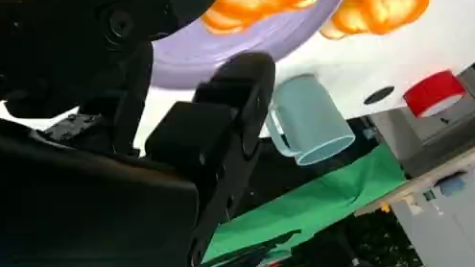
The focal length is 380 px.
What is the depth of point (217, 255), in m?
0.96
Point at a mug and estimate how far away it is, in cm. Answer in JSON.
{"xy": [316, 131], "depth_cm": 43.6}
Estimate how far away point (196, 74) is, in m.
0.35
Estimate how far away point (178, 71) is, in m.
0.34
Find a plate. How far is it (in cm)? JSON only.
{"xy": [188, 57], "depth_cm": 34.3}
